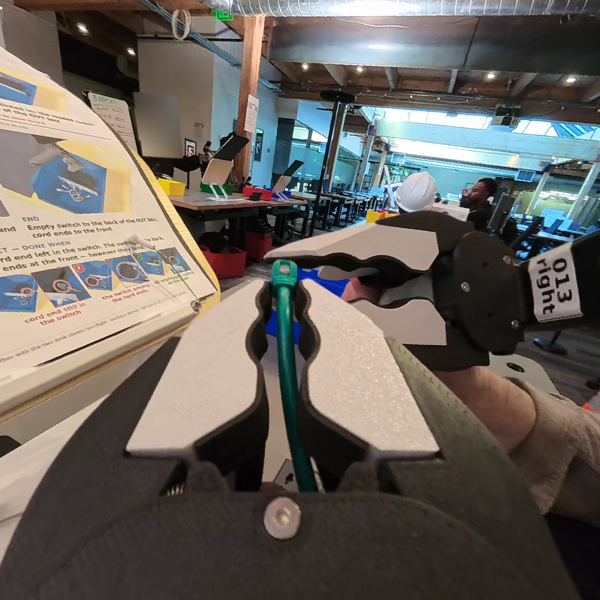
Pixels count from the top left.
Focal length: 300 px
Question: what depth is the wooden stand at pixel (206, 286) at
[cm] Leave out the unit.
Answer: 33.4

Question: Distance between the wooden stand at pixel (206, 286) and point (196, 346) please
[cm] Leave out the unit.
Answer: 26.0

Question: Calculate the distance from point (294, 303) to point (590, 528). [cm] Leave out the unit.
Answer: 43.6

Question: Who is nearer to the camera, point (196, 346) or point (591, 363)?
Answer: point (196, 346)

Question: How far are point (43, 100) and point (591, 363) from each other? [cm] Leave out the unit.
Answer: 367.6

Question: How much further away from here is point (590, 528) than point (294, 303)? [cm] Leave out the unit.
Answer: 19.5

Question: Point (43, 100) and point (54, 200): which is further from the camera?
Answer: point (43, 100)

